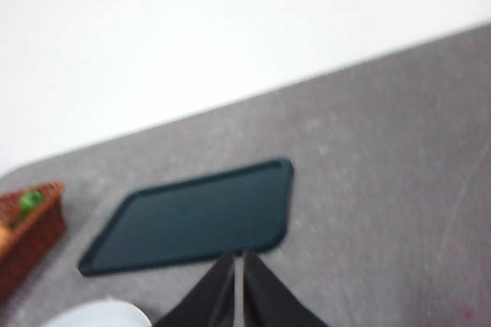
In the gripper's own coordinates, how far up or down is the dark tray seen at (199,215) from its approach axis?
14.0 centimeters down
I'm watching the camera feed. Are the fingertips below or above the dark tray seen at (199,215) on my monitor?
Below
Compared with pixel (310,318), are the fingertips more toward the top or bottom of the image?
Top
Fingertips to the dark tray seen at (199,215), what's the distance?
Approx. 33.2 centimeters
